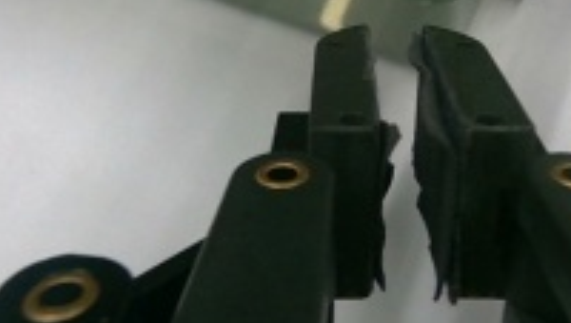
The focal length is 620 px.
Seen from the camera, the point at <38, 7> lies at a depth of 15.5 cm.
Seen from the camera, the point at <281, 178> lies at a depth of 7.7 cm.
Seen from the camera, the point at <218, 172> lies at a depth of 13.0 cm.
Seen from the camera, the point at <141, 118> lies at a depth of 13.8 cm.
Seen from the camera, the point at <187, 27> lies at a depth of 14.4 cm.
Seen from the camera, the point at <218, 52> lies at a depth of 14.0 cm.
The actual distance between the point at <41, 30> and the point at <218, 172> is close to 6.1 cm.
